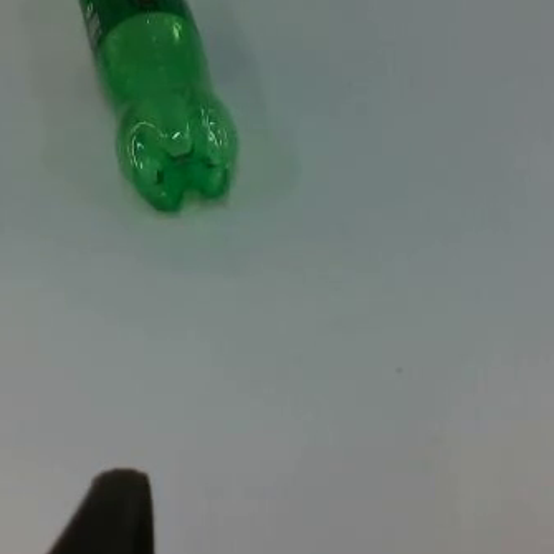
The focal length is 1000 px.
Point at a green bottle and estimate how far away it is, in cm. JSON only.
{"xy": [176, 143], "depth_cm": 48.6}
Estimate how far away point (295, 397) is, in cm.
44.3
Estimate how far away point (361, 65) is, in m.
0.587
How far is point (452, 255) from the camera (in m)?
0.492
